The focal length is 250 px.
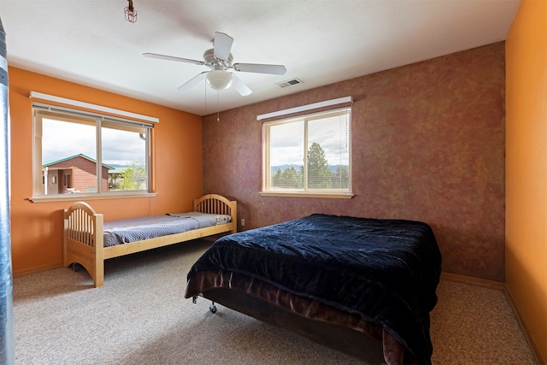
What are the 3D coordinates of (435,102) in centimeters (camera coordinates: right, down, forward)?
(173, -86, 272)

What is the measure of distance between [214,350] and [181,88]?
7.82ft

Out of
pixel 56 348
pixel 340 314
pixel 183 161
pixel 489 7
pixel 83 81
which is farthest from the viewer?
pixel 183 161

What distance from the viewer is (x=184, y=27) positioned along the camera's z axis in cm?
218

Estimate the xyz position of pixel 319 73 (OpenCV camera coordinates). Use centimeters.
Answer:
(56, -133, 312)

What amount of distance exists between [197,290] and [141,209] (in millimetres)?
2636

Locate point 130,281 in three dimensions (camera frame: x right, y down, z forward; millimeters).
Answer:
(-1549, 1073, 2758)

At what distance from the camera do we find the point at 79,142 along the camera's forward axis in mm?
3508

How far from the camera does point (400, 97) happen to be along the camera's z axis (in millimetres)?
2918

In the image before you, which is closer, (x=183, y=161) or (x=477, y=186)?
(x=477, y=186)

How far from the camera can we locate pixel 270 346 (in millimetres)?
1671

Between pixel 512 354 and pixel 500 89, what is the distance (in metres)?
2.23

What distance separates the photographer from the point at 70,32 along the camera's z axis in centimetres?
224

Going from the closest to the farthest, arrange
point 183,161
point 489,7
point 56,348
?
1. point 56,348
2. point 489,7
3. point 183,161

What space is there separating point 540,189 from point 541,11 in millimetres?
1047

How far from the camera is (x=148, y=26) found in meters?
2.17

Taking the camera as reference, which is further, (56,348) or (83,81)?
(83,81)

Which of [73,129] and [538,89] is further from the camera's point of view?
[73,129]

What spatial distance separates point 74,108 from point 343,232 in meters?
3.71

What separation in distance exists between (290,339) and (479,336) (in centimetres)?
130

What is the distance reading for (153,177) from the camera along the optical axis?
4273 mm

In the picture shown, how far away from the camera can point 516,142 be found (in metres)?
2.04

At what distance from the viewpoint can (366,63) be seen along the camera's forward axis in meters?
2.85
